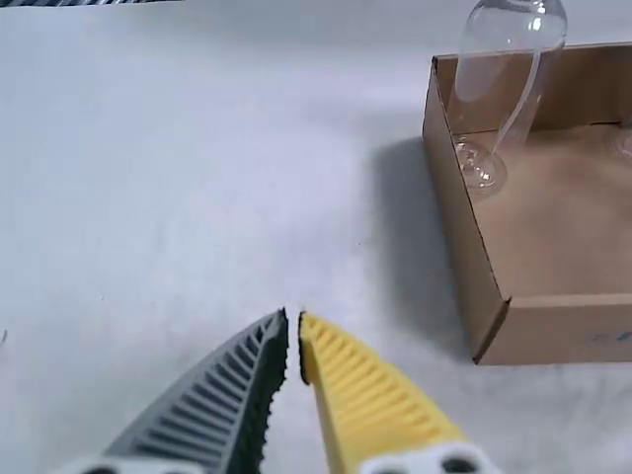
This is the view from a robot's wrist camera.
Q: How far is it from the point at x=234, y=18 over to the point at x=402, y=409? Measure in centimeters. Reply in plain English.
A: distance from the point at x=234, y=18 to the point at x=402, y=409 is roughly 40.0 centimeters
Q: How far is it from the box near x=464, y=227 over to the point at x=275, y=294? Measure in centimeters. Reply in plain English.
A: distance from the box near x=464, y=227 to the point at x=275, y=294 is roughly 9.7 centimeters
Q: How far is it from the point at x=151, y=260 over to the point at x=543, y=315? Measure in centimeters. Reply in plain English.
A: distance from the point at x=151, y=260 to the point at x=543, y=315 is roughly 19.1 centimeters
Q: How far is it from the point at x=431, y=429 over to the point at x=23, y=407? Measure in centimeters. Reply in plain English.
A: distance from the point at x=431, y=429 to the point at x=23, y=407 is roughly 19.3 centimeters
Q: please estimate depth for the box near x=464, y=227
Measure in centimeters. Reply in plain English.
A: The range from the camera to the box near x=464, y=227 is 19.8 centimeters.
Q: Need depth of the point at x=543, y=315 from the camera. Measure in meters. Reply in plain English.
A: The distance between the lens and the point at x=543, y=315 is 0.157 meters.
